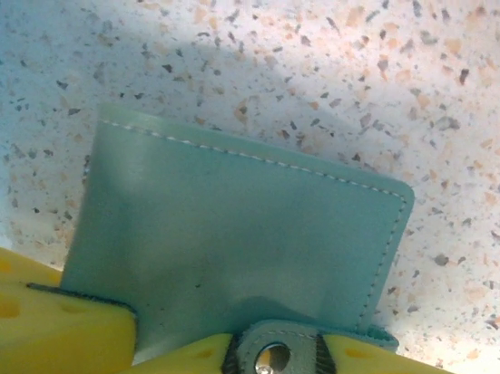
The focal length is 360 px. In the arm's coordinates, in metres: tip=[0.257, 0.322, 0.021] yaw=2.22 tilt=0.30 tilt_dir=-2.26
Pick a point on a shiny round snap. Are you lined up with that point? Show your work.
Shiny round snap: at (273, 358)
Spot straight below the gripper: (278, 352)
Error right in the image ≈ -0.001 m
Error up in the image ≈ 0.001 m
Image right, in the arm's axes = (cos(yaw), sin(yaw)) = (cos(2.22), sin(2.22)) = (-0.605, 0.797)
Image up, in the arm's axes = (-sin(yaw), cos(yaw)) = (-0.797, -0.605)
Move = error right × image right + error up × image up = -0.001 × (-0.605, 0.797) + 0.001 × (-0.797, -0.605) = (0.000, -0.001) m
Target = tip + move = (0.257, 0.322) + (0.000, -0.001) = (0.257, 0.321) m
Length of the move = √(0.000² + (-0.001)²) = 0.001 m
Lined up (within 0.02 m)? 0.001 < 0.02, so yes
